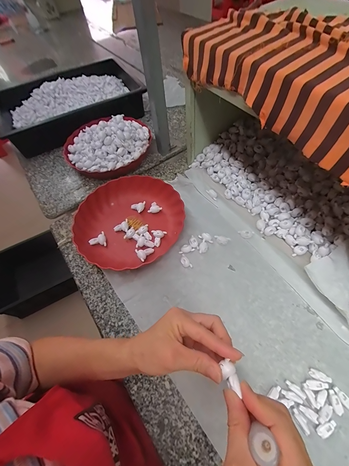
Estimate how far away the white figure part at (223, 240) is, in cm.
46.3
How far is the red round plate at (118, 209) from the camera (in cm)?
49.2
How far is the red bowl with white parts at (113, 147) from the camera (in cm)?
60.5
